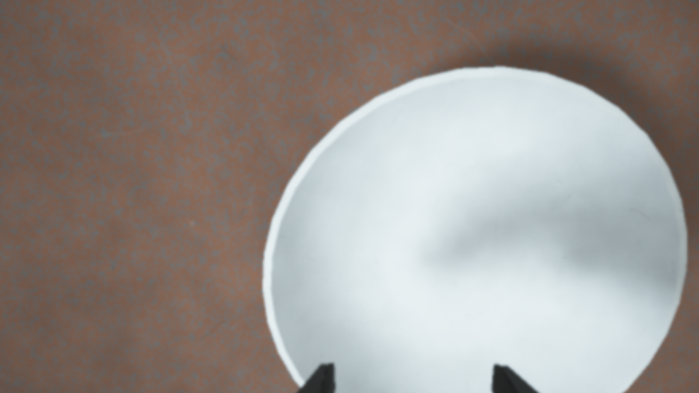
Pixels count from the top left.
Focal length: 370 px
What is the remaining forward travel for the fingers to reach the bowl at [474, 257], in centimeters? about 7.0 centimeters
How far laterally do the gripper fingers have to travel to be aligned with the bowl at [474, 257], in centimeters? right 3.7 centimeters
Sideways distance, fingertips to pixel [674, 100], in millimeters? right 130 millimeters
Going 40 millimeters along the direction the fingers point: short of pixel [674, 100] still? yes
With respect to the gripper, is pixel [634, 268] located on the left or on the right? right
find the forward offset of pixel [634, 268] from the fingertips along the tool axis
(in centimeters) about 4.5 centimeters
